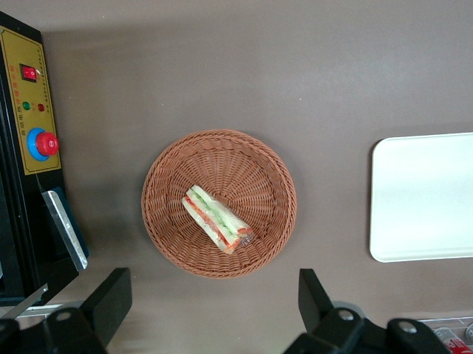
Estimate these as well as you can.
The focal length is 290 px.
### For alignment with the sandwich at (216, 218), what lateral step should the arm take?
My estimate is 2.5 cm left.

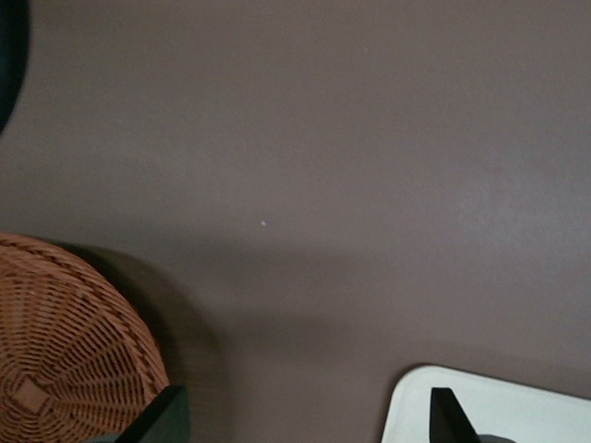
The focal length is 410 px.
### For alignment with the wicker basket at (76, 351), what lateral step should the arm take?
My estimate is 22.0 cm left.

